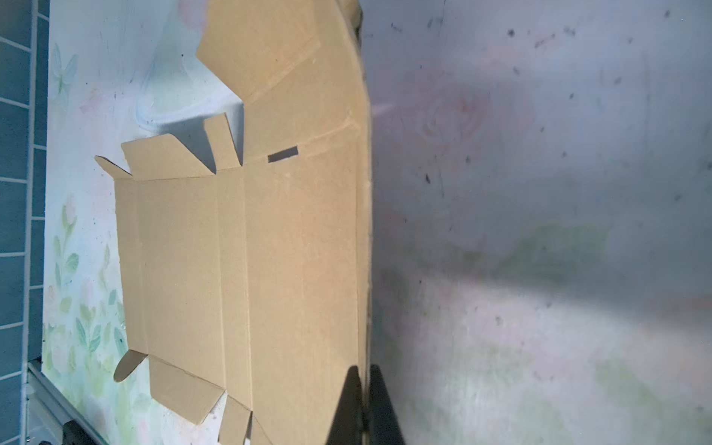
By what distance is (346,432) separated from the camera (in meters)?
0.063

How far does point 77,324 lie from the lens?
0.398m

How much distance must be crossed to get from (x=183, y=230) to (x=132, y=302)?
139 mm

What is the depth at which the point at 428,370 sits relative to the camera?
0.157 metres

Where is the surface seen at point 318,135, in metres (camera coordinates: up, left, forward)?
(0.038, 0.018, 0.124)

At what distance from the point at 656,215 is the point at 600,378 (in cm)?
7.8

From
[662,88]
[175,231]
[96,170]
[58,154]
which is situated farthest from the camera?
[58,154]

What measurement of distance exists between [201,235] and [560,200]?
0.250 meters

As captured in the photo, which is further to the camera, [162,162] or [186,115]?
[186,115]

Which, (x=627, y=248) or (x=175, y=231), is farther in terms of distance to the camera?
(x=175, y=231)

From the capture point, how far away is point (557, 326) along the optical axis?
12.9cm

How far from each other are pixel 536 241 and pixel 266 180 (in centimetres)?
15.9

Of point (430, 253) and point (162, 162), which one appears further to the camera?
point (162, 162)

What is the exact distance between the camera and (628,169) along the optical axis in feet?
0.389

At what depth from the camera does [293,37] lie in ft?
0.405

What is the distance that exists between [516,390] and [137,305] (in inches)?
14.17

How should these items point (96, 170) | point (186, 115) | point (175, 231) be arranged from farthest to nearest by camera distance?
point (96, 170), point (186, 115), point (175, 231)

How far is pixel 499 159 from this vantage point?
14.3 centimetres

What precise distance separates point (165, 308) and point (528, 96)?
324 mm

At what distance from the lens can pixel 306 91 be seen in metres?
0.128

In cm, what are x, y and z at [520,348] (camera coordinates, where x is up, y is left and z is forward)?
(-6.5, -9.1, 13.5)

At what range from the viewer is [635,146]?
0.118 meters

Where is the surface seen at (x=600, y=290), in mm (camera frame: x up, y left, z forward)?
(-32, -121, 121)
